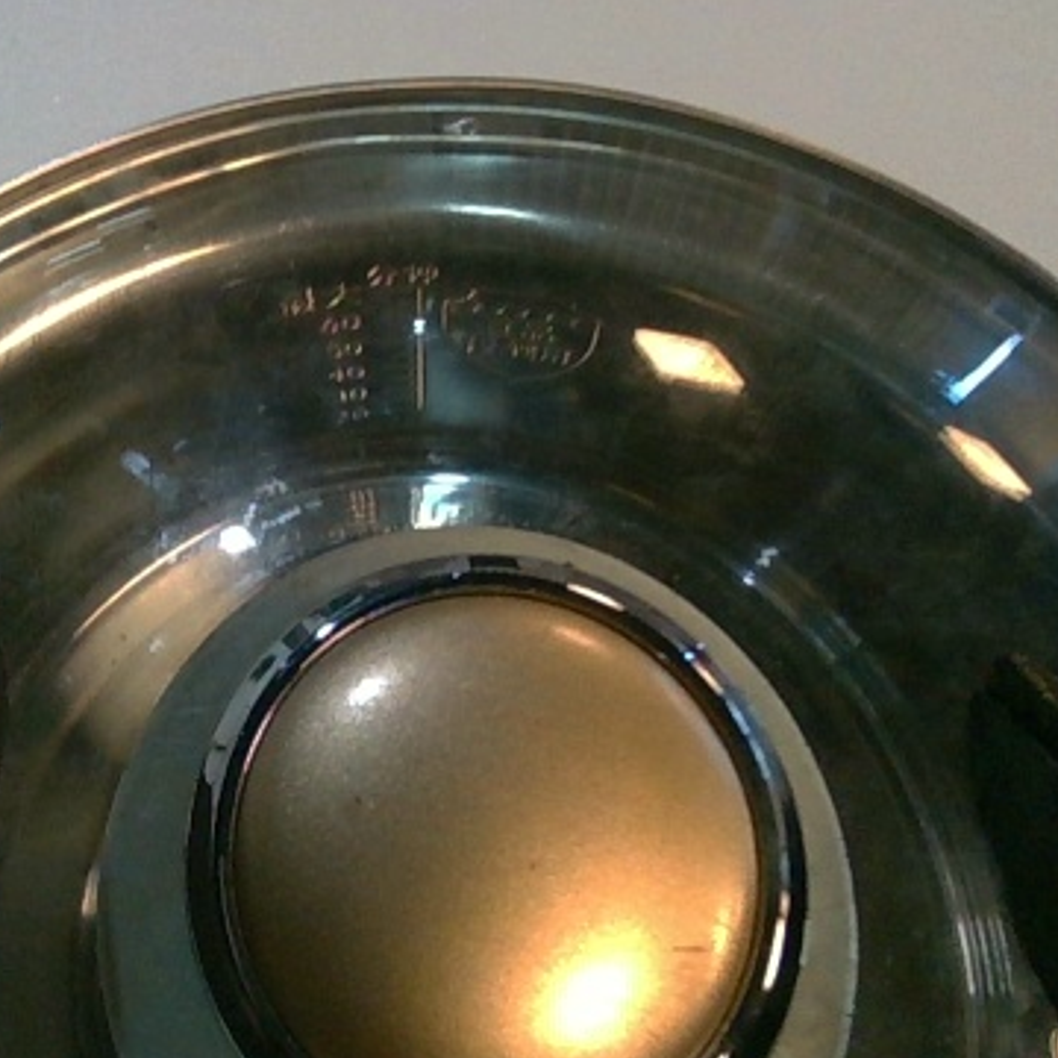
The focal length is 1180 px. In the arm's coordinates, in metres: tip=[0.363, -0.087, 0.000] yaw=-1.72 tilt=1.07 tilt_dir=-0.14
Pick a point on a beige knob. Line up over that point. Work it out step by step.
Beige knob: at (498, 874)
Where the gripper would land: (479, 680)
Error right in the image ≈ 0.000 m
Error up in the image ≈ -0.017 m
Image right, in the arm's axes = (cos(yaw), sin(yaw)) = (cos(-1.72), sin(-1.72)) = (-0.149, -0.989)
Image up, in the arm's axes = (-sin(yaw), cos(yaw)) = (0.989, -0.149)
Move = error right × image right + error up × image up = 0.000 × (-0.149, -0.989) + (-0.017) × (0.989, -0.149) = (-0.017, 0.003) m
New position = tip + move = (0.363, -0.087) + (-0.017, 0.003) = (0.346, -0.084) m
Length of the move = √((-0.017)² + 0.003²) = 0.017 m
Lined up already (within 0.02 m)? 0.017 < 0.02, so yes
